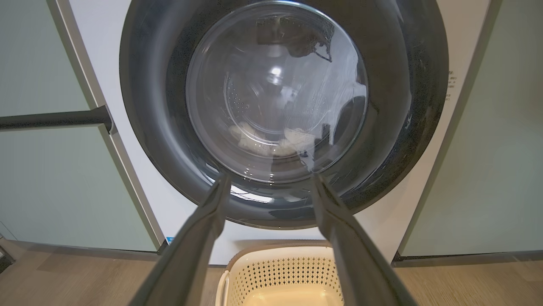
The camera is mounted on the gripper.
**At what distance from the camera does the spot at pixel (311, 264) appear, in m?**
0.514 m, roughly.

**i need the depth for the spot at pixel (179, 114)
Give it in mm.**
Depth: 358 mm.

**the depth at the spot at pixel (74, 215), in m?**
Looks like 0.524 m.

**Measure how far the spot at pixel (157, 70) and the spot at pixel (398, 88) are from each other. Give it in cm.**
I get 35.2 cm.

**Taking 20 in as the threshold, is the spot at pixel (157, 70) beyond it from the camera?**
No.

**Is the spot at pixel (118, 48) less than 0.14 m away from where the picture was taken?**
No.

